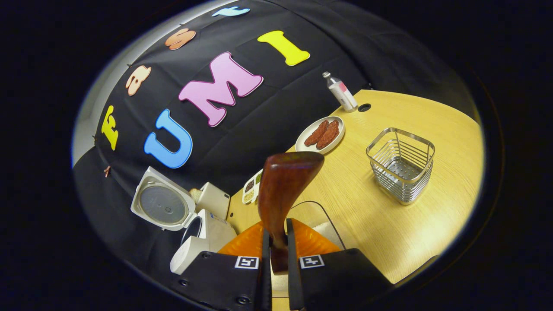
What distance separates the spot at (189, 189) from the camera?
72 centimeters
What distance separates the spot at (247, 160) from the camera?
72 centimeters
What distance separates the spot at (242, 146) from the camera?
68 centimeters
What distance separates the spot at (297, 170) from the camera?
8 centimeters
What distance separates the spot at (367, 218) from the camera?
19 centimeters
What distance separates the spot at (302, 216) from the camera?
31 centimeters
